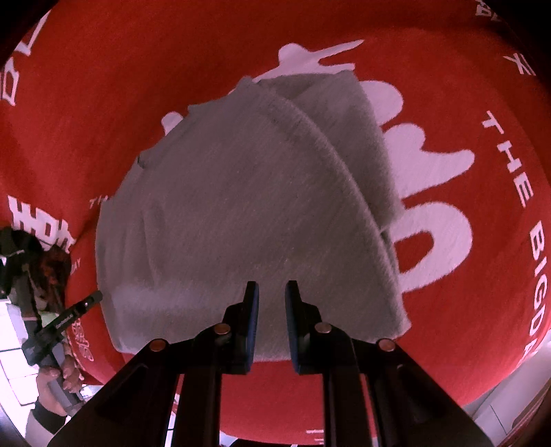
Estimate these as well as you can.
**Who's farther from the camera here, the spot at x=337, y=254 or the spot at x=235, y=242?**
The spot at x=235, y=242 is the more distant one.

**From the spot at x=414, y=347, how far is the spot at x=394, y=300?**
Straight line: 61 millimetres.

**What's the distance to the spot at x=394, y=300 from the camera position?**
116 millimetres or so.

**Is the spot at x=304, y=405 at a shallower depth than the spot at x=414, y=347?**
nope

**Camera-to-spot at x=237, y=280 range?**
Around 161 millimetres.

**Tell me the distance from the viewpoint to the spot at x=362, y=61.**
Looks like 156 millimetres.

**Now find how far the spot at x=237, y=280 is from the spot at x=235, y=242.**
I get 30 millimetres.

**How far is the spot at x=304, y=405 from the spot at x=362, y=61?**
approx 363 millimetres

